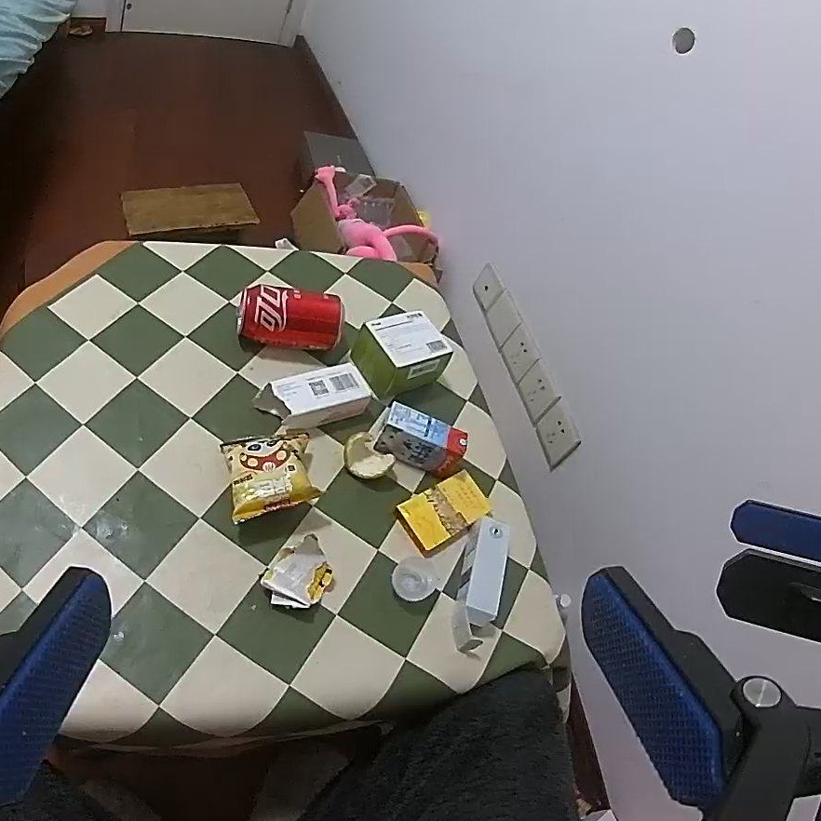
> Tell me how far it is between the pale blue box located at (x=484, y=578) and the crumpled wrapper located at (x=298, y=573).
Around 0.177 m.
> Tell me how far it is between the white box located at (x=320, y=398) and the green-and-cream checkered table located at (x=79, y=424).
Around 0.248 m.
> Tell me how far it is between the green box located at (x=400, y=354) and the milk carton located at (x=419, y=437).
Around 0.101 m.
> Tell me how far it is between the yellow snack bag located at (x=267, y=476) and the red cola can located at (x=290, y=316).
Around 0.191 m.
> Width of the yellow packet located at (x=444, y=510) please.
It measures about 0.062 m.
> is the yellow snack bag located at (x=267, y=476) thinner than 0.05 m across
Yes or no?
No
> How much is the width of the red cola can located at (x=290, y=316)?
About 0.067 m, judging by the image.
